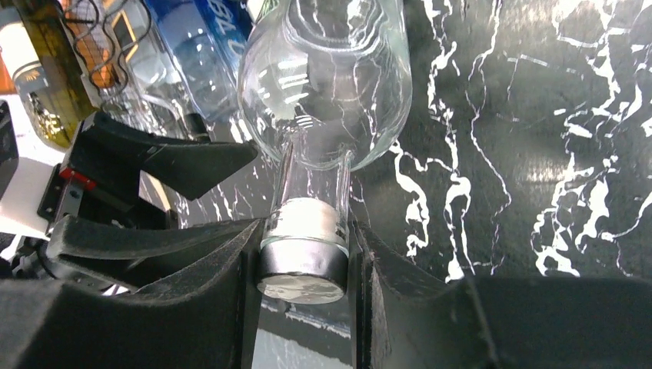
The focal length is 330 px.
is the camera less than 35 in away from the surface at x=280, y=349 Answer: Yes
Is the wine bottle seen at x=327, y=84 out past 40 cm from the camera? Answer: No
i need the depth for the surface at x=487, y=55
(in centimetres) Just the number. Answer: 22.8
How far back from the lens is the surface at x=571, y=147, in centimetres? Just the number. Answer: 21.2
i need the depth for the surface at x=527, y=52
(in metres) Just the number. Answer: 0.213
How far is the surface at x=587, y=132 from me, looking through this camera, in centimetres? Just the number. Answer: 20.5
